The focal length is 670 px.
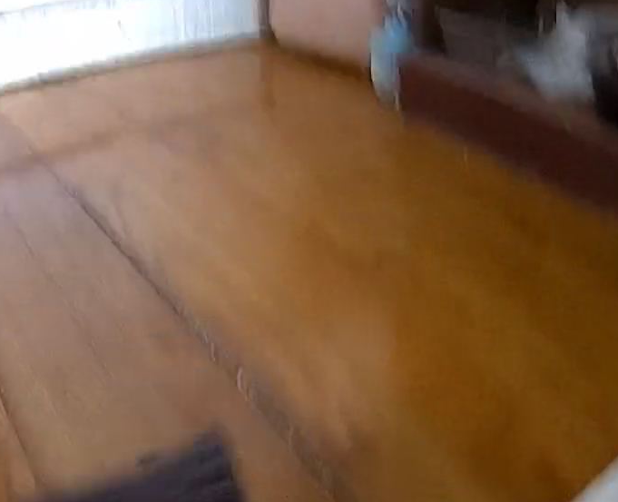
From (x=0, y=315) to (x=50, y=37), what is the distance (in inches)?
30.62

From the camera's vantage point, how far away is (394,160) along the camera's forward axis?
81.0 cm

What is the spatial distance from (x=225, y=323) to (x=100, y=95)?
66.9 centimetres

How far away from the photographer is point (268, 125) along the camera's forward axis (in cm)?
90.2

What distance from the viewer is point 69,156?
82.2 cm

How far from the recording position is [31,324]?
51.3cm

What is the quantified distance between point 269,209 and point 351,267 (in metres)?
0.131

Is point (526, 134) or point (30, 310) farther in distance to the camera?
point (526, 134)

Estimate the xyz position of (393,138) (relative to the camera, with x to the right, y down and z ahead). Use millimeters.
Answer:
(111, -148, 874)

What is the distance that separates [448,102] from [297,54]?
49.2cm

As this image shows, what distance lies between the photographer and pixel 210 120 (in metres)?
0.925

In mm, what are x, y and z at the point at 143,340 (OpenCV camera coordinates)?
(-124, 67, 500)

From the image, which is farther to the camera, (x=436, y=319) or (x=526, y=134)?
(x=526, y=134)

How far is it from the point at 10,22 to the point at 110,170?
1.716 feet

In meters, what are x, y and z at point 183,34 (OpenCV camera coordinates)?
(-0.220, -0.420, 1.245)

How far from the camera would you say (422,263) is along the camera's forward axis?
0.608 meters

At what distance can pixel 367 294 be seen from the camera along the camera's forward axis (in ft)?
1.853

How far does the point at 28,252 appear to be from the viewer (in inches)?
24.25

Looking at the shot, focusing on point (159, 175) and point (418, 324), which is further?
point (159, 175)

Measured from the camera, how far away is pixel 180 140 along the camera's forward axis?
0.860 m

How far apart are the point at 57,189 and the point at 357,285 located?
37.5 centimetres
